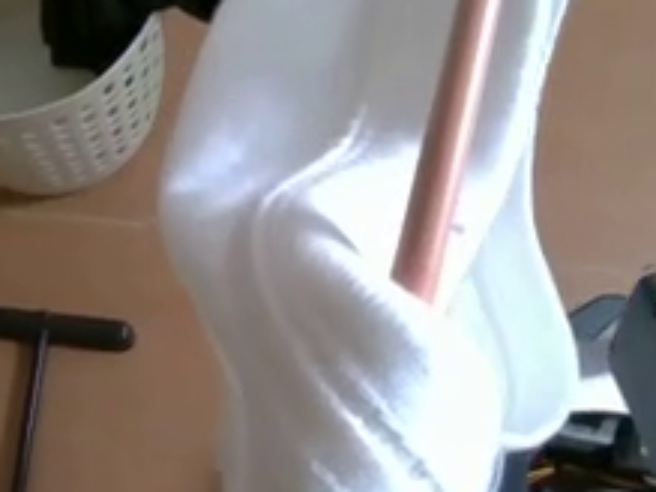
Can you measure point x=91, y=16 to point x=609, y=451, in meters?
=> Between point x=91, y=16 and point x=609, y=451, the distance is 0.771 m.
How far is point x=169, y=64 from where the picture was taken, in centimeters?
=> The camera is separated from point x=169, y=64 by 137.9 cm.
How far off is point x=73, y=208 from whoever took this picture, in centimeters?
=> From where the picture was taken, point x=73, y=208 is about 135.6 cm away.
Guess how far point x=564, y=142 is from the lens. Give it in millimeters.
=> Point x=564, y=142 is at a depth of 1404 mm.
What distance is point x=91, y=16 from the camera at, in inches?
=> In camera coordinates, point x=91, y=16 has a depth of 45.2 in.
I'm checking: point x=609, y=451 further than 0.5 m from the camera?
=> yes
